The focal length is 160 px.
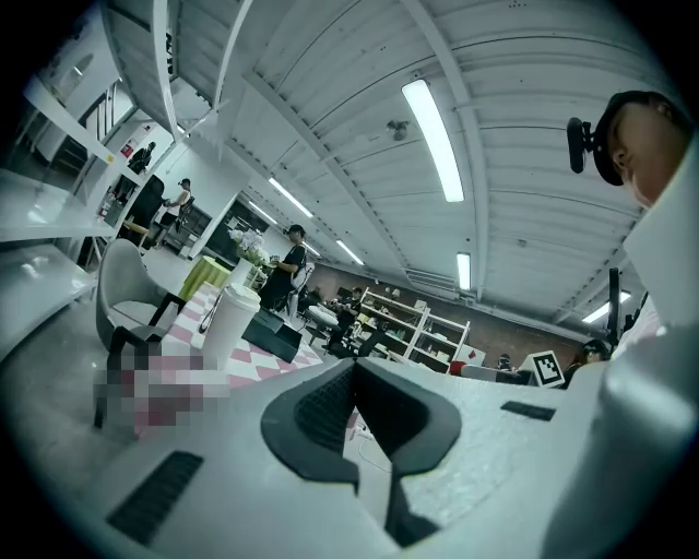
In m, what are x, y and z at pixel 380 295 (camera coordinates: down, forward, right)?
(0.566, 4.829, 0.886)

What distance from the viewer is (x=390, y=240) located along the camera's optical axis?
3.672m

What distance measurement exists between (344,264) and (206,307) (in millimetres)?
4993

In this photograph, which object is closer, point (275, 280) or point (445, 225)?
point (275, 280)

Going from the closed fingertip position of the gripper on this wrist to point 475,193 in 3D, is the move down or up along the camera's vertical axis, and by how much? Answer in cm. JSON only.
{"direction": "up", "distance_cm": 97.8}

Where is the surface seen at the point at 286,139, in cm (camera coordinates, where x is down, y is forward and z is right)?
(-237.1, 225.6, -110.5)

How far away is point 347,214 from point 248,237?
3238mm

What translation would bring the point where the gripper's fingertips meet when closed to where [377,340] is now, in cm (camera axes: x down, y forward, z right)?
(91.8, 228.6, 39.5)

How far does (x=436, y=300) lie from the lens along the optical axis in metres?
4.223

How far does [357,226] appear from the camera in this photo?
3.951m

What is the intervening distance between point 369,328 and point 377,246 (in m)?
2.305

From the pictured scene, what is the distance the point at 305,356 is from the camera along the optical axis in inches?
27.13

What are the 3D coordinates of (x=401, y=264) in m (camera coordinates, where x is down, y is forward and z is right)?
(-0.304, 4.208, 1.324)

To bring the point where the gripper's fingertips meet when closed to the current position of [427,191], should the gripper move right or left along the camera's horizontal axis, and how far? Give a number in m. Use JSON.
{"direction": "right", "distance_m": 1.077}

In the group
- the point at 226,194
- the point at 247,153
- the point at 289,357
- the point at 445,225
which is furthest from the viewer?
the point at 226,194

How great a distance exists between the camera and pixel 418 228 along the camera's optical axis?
2.904m

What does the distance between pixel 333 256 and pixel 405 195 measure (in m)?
3.348

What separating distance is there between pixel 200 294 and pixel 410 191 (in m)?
2.637

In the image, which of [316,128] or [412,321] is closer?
[316,128]

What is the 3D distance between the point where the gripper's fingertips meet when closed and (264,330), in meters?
0.550

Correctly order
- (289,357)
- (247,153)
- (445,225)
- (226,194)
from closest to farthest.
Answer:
(289,357)
(445,225)
(247,153)
(226,194)

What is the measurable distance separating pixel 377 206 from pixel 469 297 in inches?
123.78

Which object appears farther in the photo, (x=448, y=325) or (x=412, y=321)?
(x=412, y=321)

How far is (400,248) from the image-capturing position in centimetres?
390.4

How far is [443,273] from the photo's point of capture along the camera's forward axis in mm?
3840

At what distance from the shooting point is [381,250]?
4462 mm

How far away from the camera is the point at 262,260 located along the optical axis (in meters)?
0.811
